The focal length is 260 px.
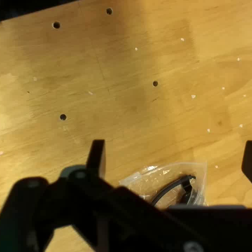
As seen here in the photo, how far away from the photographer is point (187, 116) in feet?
1.483

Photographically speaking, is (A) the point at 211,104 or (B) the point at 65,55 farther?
(A) the point at 211,104

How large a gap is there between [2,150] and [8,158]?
1.5 centimetres

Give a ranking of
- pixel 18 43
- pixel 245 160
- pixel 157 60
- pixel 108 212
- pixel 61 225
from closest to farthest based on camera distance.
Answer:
1. pixel 108 212
2. pixel 61 225
3. pixel 245 160
4. pixel 18 43
5. pixel 157 60

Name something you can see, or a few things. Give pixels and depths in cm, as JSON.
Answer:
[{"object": "linkage", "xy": [147, 222], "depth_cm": 7.9}, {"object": "plastic bag", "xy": [146, 180], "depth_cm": 44.8}]

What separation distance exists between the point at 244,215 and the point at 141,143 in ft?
1.133

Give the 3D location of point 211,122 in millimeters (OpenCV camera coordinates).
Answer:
(156, -7, 466)

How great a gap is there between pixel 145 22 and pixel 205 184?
1.012 ft

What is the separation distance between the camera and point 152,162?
0.447 meters

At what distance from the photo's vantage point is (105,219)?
0.302 feet

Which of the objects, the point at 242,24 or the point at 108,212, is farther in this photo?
the point at 242,24

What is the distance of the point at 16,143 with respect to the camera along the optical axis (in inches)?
15.15

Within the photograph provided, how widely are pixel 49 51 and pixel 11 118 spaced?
4.43 inches

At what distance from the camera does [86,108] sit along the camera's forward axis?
0.404 meters

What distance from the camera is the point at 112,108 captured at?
0.415 m

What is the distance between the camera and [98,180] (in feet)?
0.361

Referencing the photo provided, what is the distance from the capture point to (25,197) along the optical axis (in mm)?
98

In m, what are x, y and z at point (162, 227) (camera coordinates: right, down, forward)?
(0.011, 0.030, 0.075)
